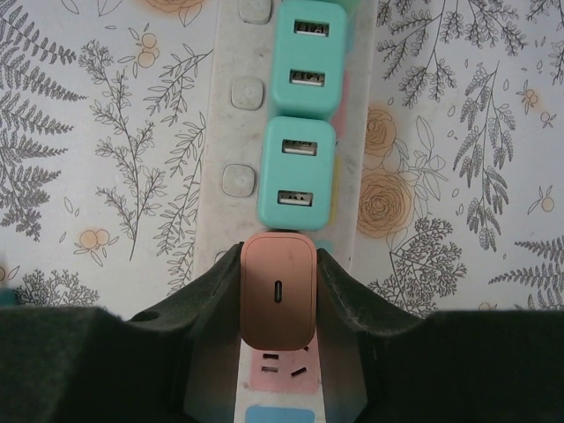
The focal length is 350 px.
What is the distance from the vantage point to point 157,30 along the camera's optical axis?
192mm

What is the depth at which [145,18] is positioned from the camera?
0.191 m

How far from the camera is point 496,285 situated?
0.677 ft

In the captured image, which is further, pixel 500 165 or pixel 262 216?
pixel 500 165

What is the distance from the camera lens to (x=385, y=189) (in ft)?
0.659

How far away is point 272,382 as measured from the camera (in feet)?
0.544

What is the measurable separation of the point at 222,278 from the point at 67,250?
13.4 cm

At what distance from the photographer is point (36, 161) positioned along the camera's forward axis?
7.46 inches

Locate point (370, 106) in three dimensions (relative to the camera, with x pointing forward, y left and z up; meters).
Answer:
(0.199, -0.050, 0.060)

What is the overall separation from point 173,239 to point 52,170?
76mm

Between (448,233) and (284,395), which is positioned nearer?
(284,395)

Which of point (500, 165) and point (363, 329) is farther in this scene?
point (500, 165)

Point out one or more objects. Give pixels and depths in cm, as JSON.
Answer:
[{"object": "white power strip", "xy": [233, 132], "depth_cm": 16.0}, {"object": "salmon-pink plug", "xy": [278, 295], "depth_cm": 12.2}, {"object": "pink socket", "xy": [279, 371], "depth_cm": 16.6}]

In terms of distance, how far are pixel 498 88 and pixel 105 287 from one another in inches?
10.05

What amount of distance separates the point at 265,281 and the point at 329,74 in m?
0.076

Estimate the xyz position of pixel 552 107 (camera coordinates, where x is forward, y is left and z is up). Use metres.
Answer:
(0.206, -0.161, 0.061)

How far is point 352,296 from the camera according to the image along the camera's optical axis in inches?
3.55

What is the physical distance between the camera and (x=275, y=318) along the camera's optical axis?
0.401 feet
